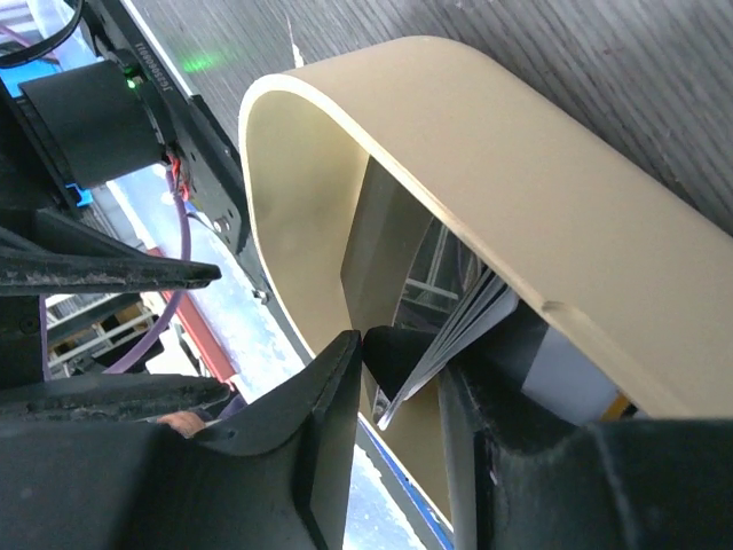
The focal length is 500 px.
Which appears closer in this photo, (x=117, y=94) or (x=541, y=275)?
(x=541, y=275)

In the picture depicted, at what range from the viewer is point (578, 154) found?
0.08 metres

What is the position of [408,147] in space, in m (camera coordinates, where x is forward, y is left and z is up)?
(0.076, -0.007, 0.020)

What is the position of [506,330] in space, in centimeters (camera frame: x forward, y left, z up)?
(9.9, -2.9, -1.1)

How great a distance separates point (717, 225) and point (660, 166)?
0.01 metres

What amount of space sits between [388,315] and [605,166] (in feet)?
0.26

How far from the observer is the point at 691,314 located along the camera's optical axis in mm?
63

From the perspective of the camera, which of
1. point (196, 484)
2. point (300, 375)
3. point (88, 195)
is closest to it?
point (196, 484)

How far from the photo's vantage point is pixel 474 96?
3.39 inches

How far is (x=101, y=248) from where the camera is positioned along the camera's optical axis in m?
0.15

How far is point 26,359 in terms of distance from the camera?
165mm

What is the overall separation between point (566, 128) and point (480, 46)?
1.25 inches

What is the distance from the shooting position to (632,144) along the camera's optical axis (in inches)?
3.39

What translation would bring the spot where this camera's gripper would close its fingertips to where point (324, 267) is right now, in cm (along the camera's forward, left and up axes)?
(1.3, 2.3, 2.2)

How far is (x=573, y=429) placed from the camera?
0.07m

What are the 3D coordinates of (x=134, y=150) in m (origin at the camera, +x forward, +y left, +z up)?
(0.296, 0.132, 0.071)

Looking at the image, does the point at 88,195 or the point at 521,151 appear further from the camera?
the point at 88,195

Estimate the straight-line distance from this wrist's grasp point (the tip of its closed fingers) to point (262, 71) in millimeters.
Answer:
118

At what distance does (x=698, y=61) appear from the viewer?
0.234 ft

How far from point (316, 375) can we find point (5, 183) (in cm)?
23.2

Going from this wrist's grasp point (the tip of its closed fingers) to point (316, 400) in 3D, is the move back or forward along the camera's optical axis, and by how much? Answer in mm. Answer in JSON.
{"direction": "back", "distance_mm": 58}

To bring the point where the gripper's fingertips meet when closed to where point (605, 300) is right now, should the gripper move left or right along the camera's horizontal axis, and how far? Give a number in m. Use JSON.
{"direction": "right", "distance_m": 0.022}

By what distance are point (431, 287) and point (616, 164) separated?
2.37 inches

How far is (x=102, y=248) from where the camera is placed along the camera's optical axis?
154 millimetres

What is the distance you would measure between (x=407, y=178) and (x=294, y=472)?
4.3cm

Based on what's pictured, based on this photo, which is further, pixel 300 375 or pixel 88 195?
pixel 88 195

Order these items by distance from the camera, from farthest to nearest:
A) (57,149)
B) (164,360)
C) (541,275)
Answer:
(164,360), (57,149), (541,275)
